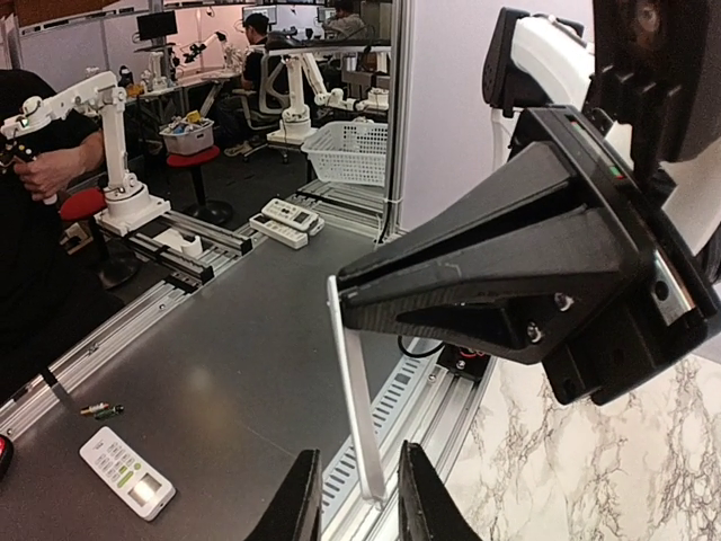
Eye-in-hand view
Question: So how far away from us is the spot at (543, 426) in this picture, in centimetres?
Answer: 44.0

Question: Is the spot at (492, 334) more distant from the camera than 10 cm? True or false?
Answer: True.

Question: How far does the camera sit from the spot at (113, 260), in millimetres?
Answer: 1963

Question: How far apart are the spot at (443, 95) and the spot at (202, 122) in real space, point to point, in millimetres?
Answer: 1938

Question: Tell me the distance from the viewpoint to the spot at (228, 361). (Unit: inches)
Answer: 20.8

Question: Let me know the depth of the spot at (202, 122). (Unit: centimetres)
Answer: 213.8

